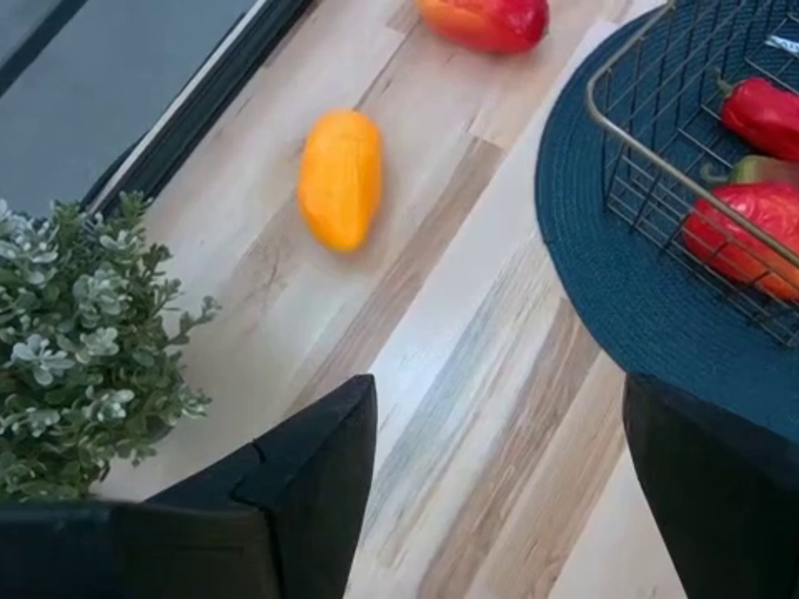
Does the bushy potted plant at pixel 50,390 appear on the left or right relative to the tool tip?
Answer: left
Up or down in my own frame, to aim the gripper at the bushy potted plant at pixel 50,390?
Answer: down
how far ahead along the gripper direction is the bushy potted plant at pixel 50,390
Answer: 10.0 cm
